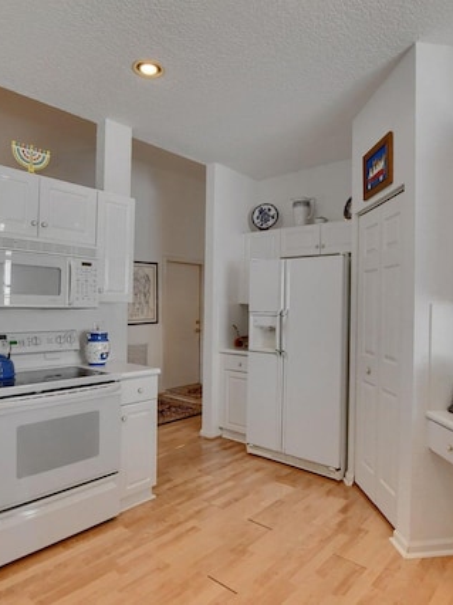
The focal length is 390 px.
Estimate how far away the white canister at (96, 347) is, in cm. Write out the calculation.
Edges: (96, 330), (96, 365)
True size ≈ 26.0 cm
Size in pixels = 365 - 330 = 35 px
Distance from the camera = focal length × true size / size in pixels = 390 × 26.0 / 35 = 289.7 cm
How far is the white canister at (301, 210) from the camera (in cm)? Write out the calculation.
Edges: (302, 197), (302, 225)
True size ≈ 29.0 cm
Size in pixels = 225 - 197 = 28 px
Distance from the camera = focal length × true size / size in pixels = 390 × 29.0 / 28 = 403.9 cm
